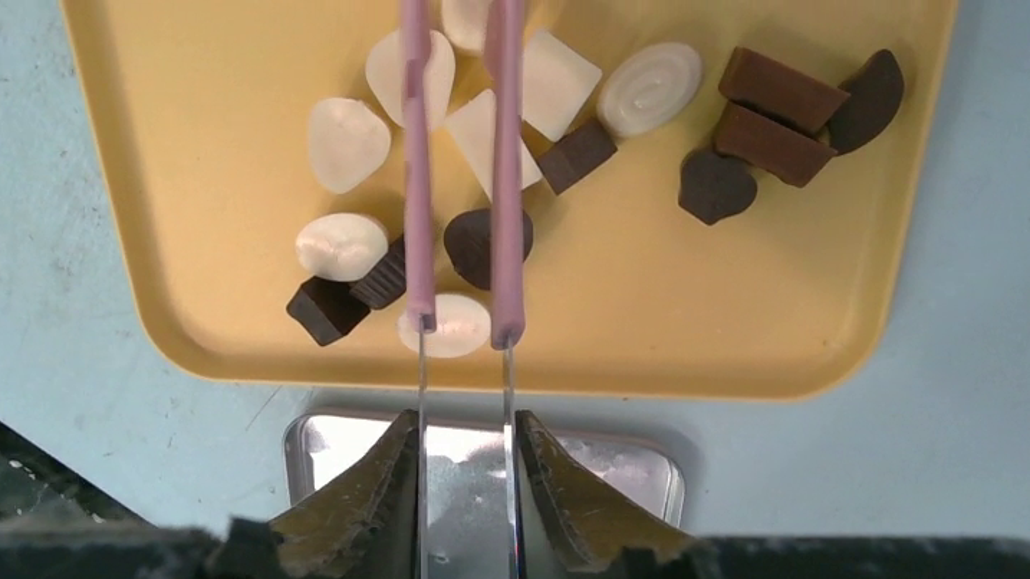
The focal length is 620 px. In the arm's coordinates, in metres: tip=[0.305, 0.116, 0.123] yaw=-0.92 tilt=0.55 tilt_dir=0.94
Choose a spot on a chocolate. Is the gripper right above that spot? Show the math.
Chocolate: at (762, 85)
Going straight down, the gripper lands at: (517, 289)
Error right in the picture ≈ 0.080 m
Error up in the picture ≈ 0.077 m
Picture right, in the arm's axes = (cos(yaw), sin(yaw)) = (cos(-0.92), sin(-0.92)) = (0.606, -0.796)
Picture up, in the arm's axes = (-sin(yaw), cos(yaw)) = (0.796, 0.606)
Move = error right · picture right + error up · picture up = 0.080 · (0.606, -0.796) + 0.077 · (0.796, 0.606) = (0.110, -0.017) m
Target = tip + move = (0.305, 0.116) + (0.110, -0.017) = (0.415, 0.099) m
Distance to move = √(0.110² + (-0.017)²) = 0.111 m
Lined up (within 0.02 m)? 0.111 ≥ 0.02, so no
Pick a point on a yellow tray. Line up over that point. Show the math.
Yellow tray: at (731, 309)
Going straight down, the gripper lands at: (517, 289)
Error right in the picture ≈ 0.086 m
Error up in the picture ≈ -0.005 m
Picture right, in the arm's axes = (cos(yaw), sin(yaw)) = (cos(-0.92), sin(-0.92)) = (0.606, -0.796)
Picture up, in the arm's axes = (-sin(yaw), cos(yaw)) = (0.796, 0.606)
Move = error right · picture right + error up · picture up = 0.086 · (0.606, -0.796) + (-0.005) · (0.796, 0.606) = (0.048, -0.071) m
Target = tip + move = (0.305, 0.116) + (0.048, -0.071) = (0.353, 0.045) m
Distance to move = √(0.048² + (-0.071)²) = 0.086 m
Already lined up (within 0.02 m)? 0.086 ≥ 0.02, so no
